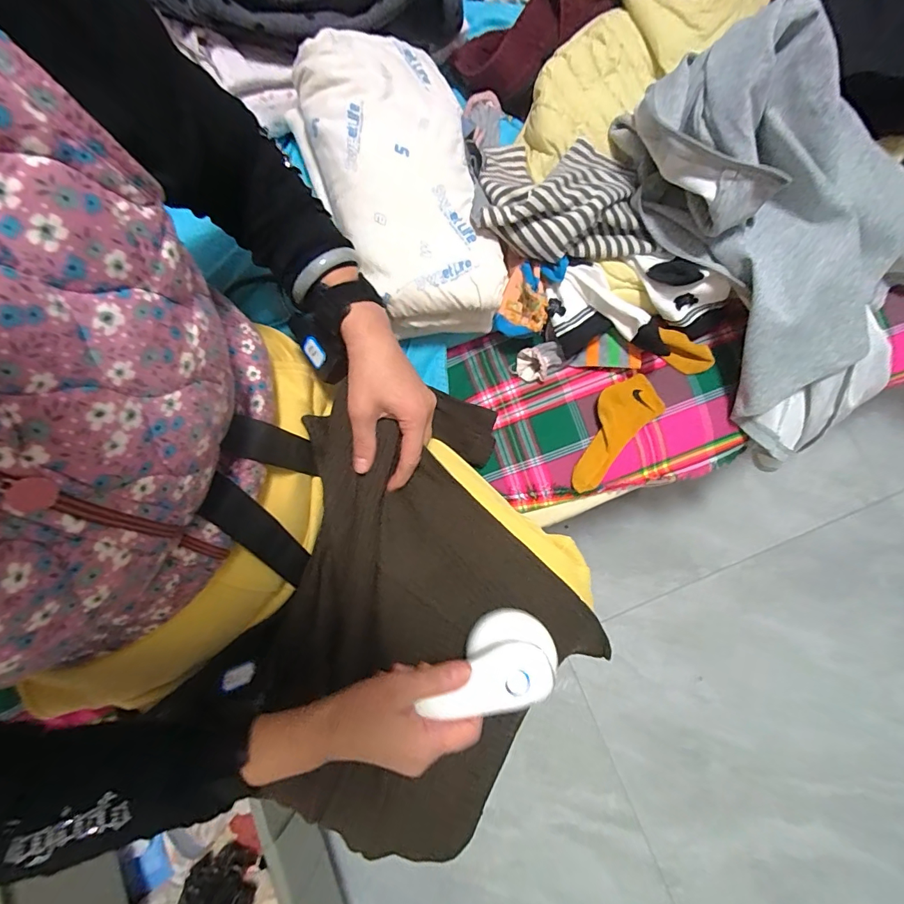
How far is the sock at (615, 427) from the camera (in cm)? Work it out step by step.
Endpoints: (654, 388), (570, 483)
Actual size ~ 15.5 cm
Size in pixels = sqrt((654 - 570)**2 + (483 - 388)**2) = 127 px
Focal length ~ 440 px
Distance from the camera = focal length * actual size / size in pixels = 440 * 15.5 / 127 = 53.7 cm
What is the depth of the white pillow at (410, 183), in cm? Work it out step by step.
Endpoints: (340, 30), (458, 333)
Actual size ~ 35.3 cm
Size in pixels = sqrt((458 - 340)**2 + (333 - 30)**2) = 325 px
Distance from the camera = focal length * actual size / size in pixels = 440 * 35.3 / 325 = 47.8 cm
